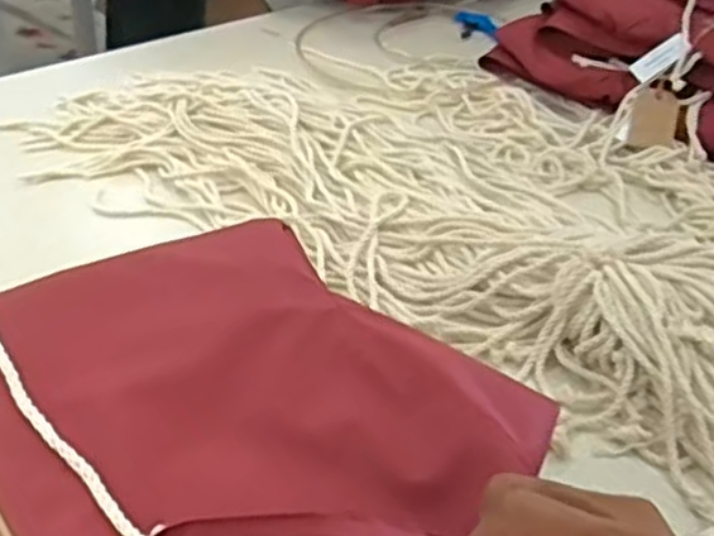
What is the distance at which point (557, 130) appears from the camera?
1.195 meters

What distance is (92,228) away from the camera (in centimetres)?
94.4

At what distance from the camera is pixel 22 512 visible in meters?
0.464

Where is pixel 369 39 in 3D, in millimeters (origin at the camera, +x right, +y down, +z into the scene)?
(22, -403, 1521)

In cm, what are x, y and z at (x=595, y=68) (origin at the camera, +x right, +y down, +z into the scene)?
(34.9, -29.1, 125.3)

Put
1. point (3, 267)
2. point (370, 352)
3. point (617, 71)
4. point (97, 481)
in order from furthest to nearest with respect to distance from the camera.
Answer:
point (617, 71) > point (3, 267) > point (370, 352) > point (97, 481)

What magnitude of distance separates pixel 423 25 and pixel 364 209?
78.5 centimetres

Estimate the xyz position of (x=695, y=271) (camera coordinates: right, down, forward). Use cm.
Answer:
(31.0, 0.3, 78.5)

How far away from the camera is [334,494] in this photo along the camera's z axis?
477 millimetres

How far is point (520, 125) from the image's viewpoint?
121.9 cm

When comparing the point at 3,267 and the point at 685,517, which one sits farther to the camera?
the point at 3,267

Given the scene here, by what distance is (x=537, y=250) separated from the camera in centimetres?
84.9

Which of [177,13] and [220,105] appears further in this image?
[177,13]

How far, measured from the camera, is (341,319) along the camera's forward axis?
0.564m

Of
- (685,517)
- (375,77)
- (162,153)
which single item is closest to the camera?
(685,517)

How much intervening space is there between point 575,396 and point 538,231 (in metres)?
0.222

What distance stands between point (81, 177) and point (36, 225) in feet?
0.339

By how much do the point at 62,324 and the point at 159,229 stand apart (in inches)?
15.82

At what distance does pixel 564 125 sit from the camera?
1211 mm

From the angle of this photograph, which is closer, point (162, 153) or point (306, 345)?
point (306, 345)

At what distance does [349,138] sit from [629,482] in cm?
56.7

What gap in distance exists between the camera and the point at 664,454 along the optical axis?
0.685 m

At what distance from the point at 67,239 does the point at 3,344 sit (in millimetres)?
411
